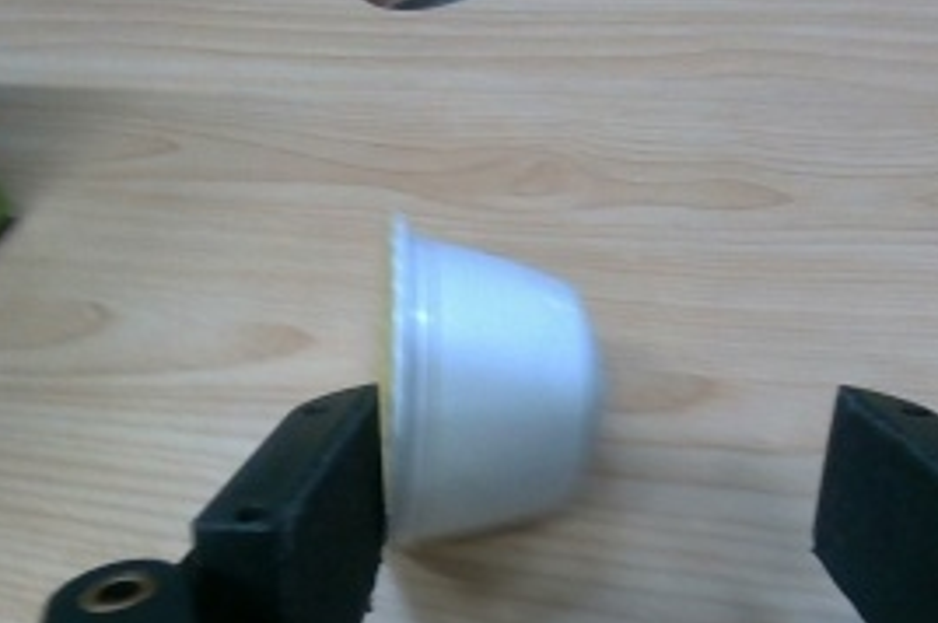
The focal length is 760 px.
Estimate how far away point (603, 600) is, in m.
0.122
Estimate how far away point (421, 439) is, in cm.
9.4
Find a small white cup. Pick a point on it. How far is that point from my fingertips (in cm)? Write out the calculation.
Where the fingertips would meet: pixel (587, 453), depth ≈ 11.2 cm
Small white cup: pixel (488, 411), depth ≈ 11.2 cm
Forward = object depth − fingertip depth = 11.2 − 11.2 = 0.0 cm
Right of the fingertips ≈ -1.5 cm
Down from the fingertips ≈ -0.6 cm
Straight-line distance = √(forward² + right² + down²) = √(0.0² + (-1.5)² + (-0.6)²) = 1.6 cm
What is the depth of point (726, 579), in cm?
12.2
